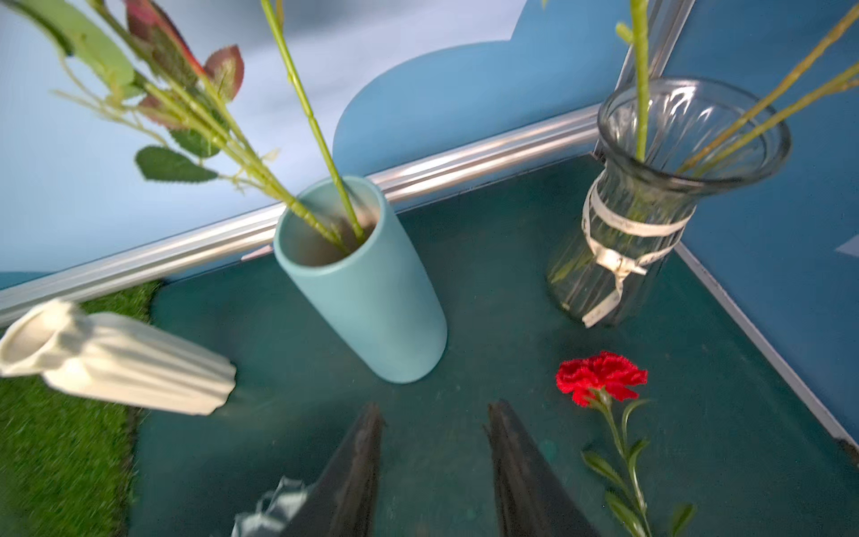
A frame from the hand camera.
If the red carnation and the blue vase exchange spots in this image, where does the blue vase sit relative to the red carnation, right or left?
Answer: Right.
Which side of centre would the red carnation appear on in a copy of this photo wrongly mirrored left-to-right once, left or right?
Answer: Left.
